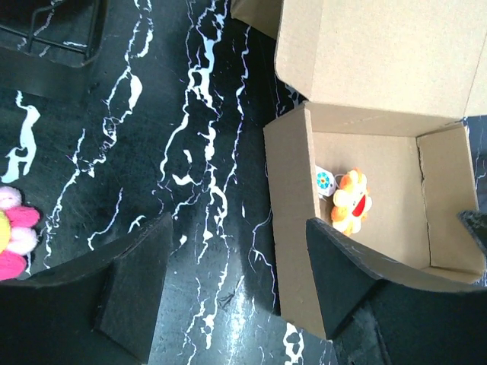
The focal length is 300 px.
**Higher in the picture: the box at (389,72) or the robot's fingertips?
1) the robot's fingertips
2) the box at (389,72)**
2) the box at (389,72)

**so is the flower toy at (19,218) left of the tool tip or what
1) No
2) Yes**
2) Yes

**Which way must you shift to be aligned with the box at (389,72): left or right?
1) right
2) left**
1) right

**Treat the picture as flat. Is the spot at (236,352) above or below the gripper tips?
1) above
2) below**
2) below

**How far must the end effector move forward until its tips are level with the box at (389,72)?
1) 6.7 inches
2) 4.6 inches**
1) 6.7 inches

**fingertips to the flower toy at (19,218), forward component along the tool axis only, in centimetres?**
1.6 centimetres.

